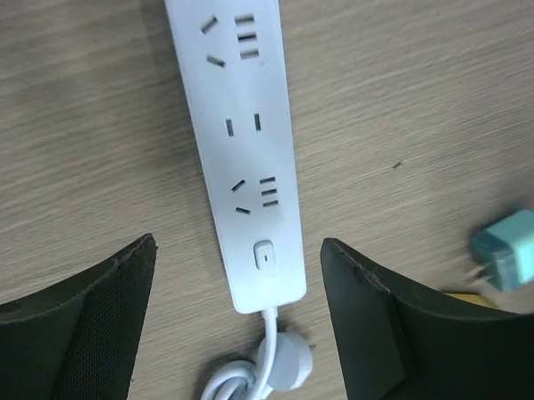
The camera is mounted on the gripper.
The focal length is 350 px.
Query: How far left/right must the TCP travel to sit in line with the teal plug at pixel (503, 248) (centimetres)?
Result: 17.0 right
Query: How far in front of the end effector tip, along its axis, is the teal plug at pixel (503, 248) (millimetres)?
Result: 39
